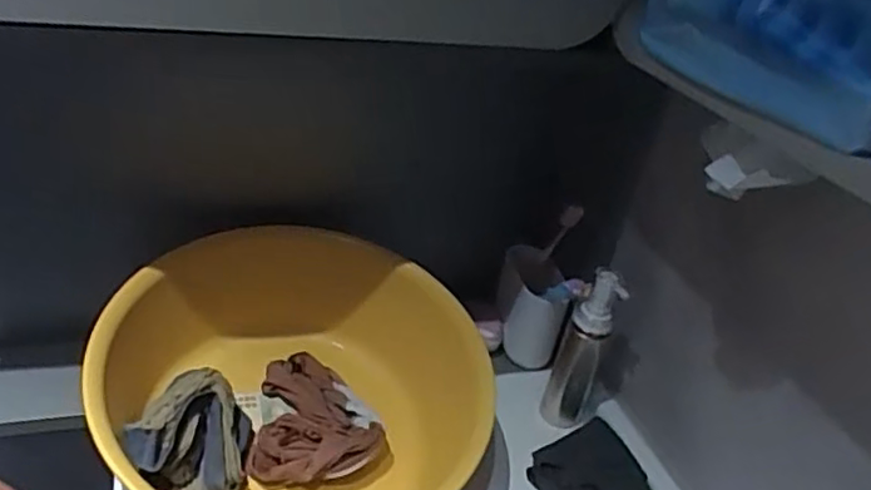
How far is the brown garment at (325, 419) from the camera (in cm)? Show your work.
Opposite edges: (251, 446), (387, 446)
True size ≈ 12.7 cm
Size in pixels = 387 - 251 = 136 px
Focal length ≈ 710 px
Depth = focal length * true size / size in pixels = 710 * 12.7 / 136 = 66.3 cm
